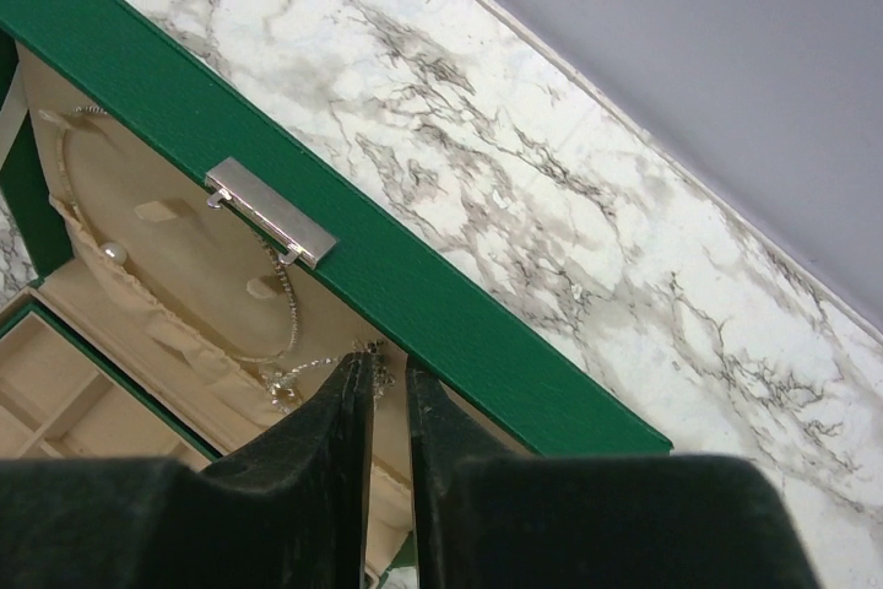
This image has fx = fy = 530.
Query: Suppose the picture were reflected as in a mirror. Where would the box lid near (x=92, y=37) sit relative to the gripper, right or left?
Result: right
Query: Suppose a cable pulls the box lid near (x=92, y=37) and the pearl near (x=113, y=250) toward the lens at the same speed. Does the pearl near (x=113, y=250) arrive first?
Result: no
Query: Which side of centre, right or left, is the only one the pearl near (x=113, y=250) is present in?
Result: left
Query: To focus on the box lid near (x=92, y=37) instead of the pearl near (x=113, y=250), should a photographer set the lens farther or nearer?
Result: nearer
